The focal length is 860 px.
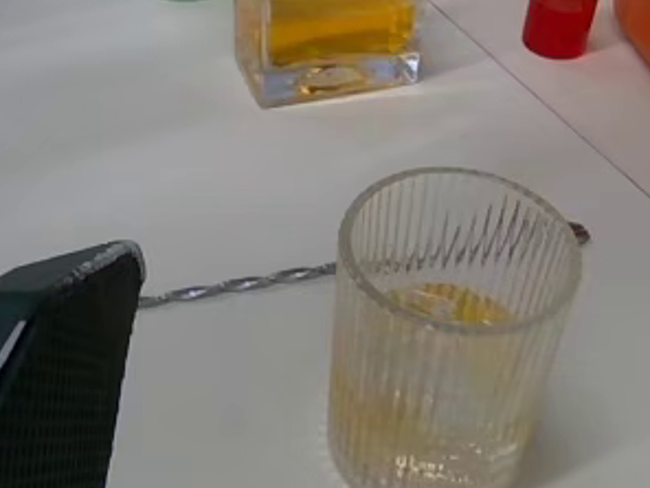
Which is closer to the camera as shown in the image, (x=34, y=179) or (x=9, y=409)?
(x=9, y=409)

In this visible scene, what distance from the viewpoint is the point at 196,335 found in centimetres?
33.3

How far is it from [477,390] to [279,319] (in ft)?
0.396

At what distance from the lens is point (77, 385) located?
0.081 meters

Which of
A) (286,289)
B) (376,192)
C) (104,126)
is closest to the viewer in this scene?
(376,192)

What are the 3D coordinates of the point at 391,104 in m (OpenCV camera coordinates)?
(0.036, -0.075, 0.455)

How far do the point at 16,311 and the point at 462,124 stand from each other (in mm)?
392

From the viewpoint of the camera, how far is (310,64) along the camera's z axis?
43.9 cm

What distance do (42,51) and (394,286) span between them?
28.3cm

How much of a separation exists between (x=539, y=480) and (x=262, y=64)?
243mm

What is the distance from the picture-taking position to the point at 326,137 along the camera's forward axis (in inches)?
16.98

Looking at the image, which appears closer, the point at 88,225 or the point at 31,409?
the point at 31,409

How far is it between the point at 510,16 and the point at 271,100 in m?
0.183

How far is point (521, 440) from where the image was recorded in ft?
0.891

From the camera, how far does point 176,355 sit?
32.6 centimetres

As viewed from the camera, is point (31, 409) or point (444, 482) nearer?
point (31, 409)

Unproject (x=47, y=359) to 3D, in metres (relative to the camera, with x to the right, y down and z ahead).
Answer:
(-0.023, 0.010, 0.074)

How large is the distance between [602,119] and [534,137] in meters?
0.045

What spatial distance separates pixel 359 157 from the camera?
0.421m

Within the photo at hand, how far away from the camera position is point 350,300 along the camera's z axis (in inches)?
9.41

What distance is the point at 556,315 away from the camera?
0.225 metres

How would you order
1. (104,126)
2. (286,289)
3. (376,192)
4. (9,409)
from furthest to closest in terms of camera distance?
(104,126) → (286,289) → (376,192) → (9,409)

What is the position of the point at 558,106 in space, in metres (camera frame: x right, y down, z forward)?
(0.128, -0.075, 0.462)
